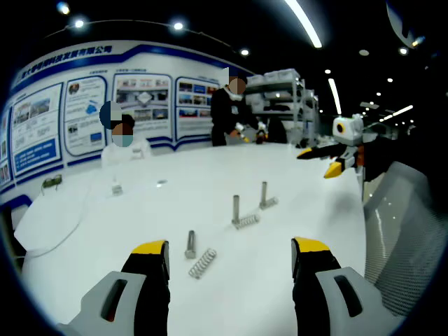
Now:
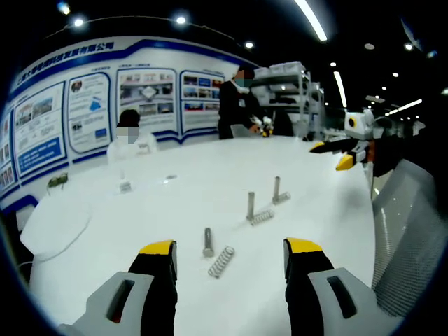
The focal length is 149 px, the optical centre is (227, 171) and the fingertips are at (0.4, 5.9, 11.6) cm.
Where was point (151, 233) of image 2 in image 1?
[139, 234]
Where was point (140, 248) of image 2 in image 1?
[132, 248]
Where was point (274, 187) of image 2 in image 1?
[261, 192]
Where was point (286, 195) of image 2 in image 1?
[274, 200]
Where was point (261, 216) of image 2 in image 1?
[246, 220]
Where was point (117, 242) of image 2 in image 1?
[107, 243]
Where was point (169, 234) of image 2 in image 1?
[157, 235]
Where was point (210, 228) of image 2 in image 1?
[194, 231]
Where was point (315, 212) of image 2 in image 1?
[303, 216]
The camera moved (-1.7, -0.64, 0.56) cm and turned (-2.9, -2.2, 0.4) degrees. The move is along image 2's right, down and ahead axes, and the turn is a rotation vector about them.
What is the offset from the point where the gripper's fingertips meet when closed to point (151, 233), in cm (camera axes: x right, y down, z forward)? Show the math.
Match in image 1: (139, 234)
Lens distortion: too large to triangulate
Depth ~ 23.3 cm
Right of the camera ~ -14.0 cm
Down from the camera ~ 11.5 cm
Offset = (right, down, depth) - fingertips = (-14.0, 11.5, 23.3) - (0.4, 5.9, 11.6) = (-14.4, 5.6, 11.7) cm
Between the fingers? no
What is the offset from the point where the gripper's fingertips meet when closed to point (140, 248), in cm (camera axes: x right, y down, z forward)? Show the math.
Match in image 1: (132, 248)
Lens distortion: too large to triangulate
Depth ~ 19.4 cm
Right of the camera ~ -14.6 cm
Down from the camera ~ 12.8 cm
Offset = (right, down, depth) - fingertips = (-14.6, 12.8, 19.4) - (0.4, 5.9, 11.6) = (-15.0, 6.9, 7.8) cm
Between the fingers? no
